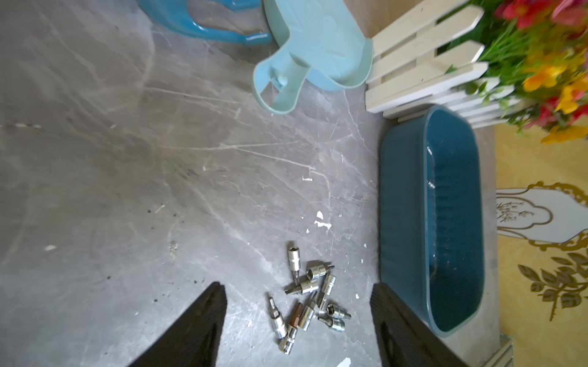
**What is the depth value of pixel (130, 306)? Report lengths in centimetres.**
approx. 13.3 centimetres

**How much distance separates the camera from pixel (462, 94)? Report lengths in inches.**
approx. 8.5 inches

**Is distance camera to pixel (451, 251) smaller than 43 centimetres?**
yes

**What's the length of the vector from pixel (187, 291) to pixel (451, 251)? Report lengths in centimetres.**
approx. 36.8 centimetres

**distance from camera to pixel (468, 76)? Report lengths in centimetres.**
approx. 18.4 centimetres

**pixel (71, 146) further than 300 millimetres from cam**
no

